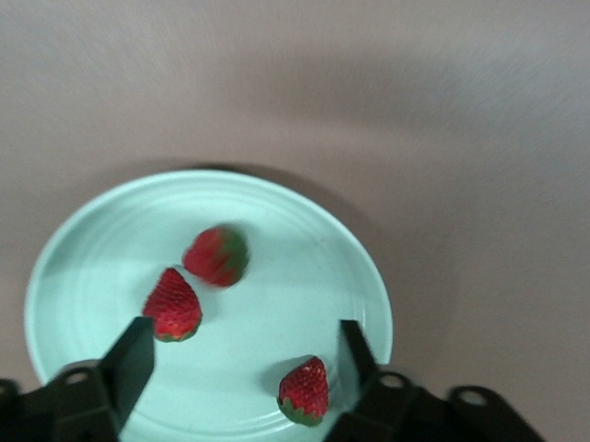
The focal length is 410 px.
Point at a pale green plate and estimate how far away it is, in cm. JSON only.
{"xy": [211, 390], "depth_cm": 25.6}
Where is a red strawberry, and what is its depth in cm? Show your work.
Pixel: (174, 306)
Edge pixels: (157, 283), (188, 337)
Apparent size = √((188 - 157)² + (337 - 283)²) = 62 px
Physical size ≈ 3.3 cm
Distance from the camera = focal length · physical size / apparent size = 410 · 3.3 / 62 = 21.8 cm
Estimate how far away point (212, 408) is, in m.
0.26
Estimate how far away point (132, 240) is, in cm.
22.4
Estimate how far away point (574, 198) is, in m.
0.23
